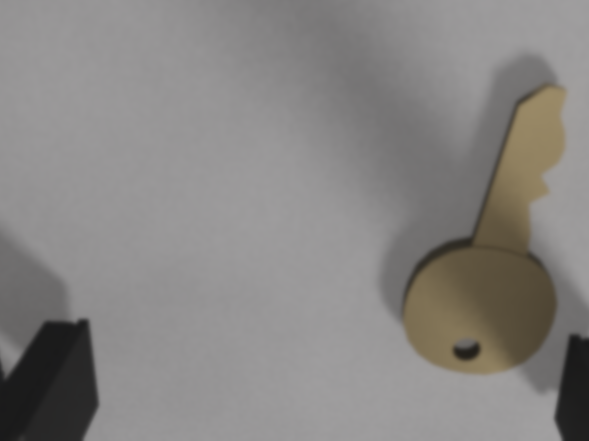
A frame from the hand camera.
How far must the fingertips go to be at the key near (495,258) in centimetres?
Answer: 2.9 centimeters.
